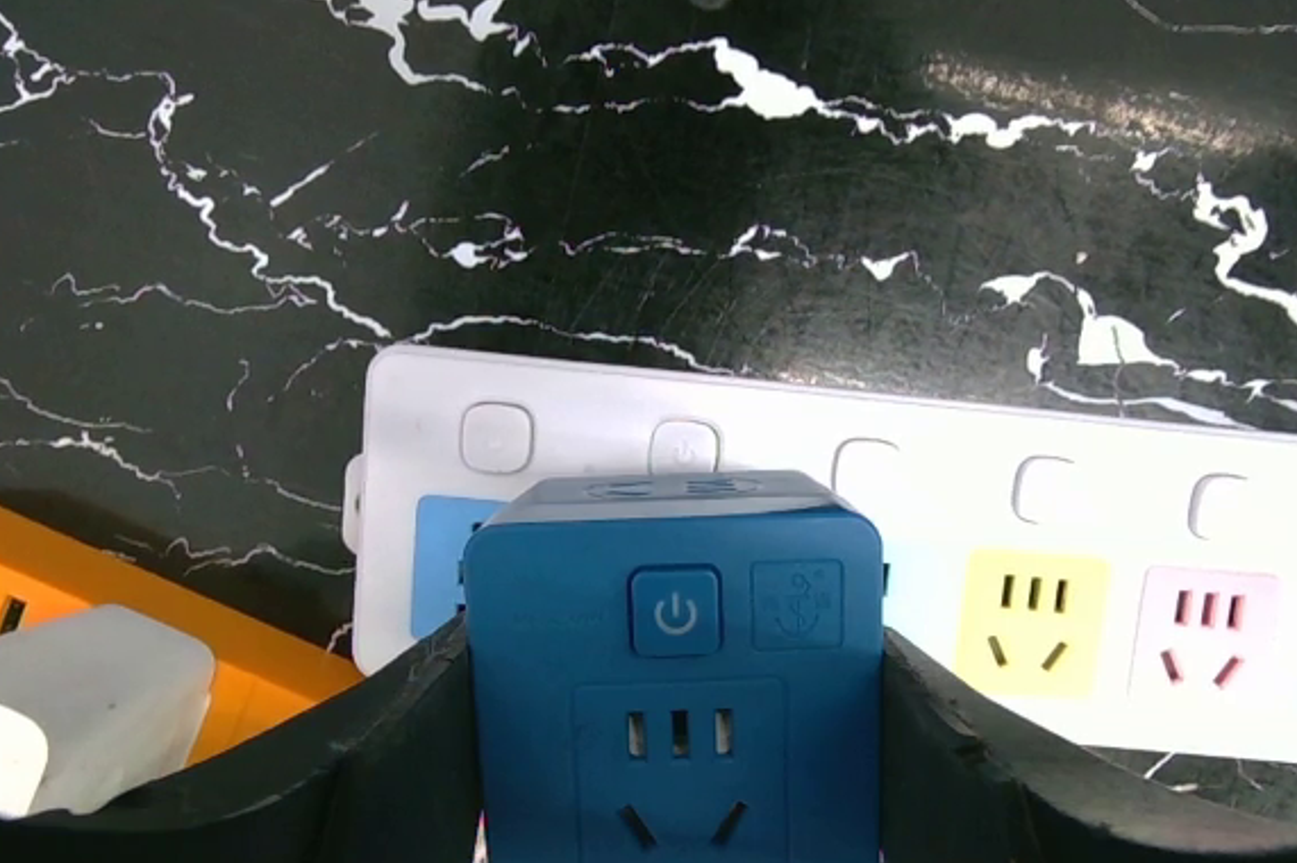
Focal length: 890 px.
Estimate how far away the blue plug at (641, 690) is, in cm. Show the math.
Physical span ≈ 5.7 cm
Opposite edges: (476, 697), (878, 681)
Span in the image = √((878 − 476)² + (697 − 681)²) = 402 px
Distance = focal length × physical span / span in the image = 890 × 5.7 / 402 = 12.6 cm
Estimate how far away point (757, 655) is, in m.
0.125
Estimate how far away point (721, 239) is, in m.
0.223
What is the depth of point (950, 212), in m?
0.223
